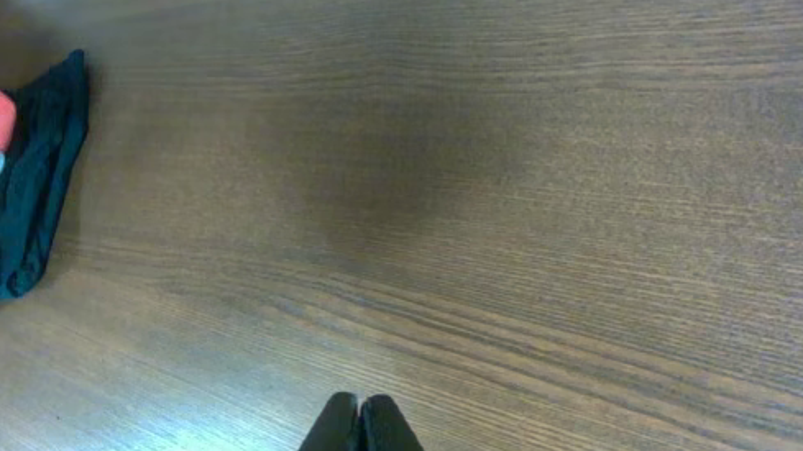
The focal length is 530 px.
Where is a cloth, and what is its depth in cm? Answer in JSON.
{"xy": [27, 199], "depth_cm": 52.8}
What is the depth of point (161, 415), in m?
0.41
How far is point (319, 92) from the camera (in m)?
0.41
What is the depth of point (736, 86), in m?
0.26
